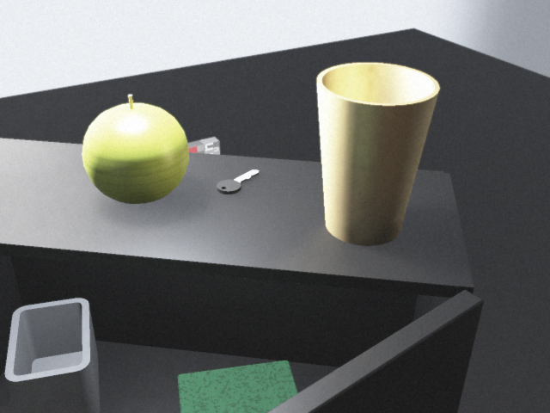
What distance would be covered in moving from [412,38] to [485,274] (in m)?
3.858

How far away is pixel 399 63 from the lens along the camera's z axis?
5.603 m

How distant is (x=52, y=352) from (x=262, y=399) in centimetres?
23.2

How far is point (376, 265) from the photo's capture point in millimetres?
414

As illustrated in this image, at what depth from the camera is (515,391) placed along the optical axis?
2361mm

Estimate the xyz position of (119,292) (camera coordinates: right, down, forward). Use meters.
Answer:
(-0.158, 0.087, 0.640)

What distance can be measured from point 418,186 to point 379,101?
9.6cm

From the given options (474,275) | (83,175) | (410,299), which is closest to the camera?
(83,175)

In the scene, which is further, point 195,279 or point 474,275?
point 474,275

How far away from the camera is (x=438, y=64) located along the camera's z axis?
219.61 inches

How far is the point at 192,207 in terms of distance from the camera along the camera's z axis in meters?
0.472

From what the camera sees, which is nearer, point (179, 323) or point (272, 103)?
point (179, 323)

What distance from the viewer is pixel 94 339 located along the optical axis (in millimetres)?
636

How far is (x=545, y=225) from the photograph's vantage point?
131.71 inches

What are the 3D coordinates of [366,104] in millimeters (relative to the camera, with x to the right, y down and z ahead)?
(53, -59, 369)

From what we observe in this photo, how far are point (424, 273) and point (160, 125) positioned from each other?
0.206 meters

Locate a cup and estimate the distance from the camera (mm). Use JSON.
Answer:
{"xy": [371, 146], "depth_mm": 385}

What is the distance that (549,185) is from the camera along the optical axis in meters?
3.725
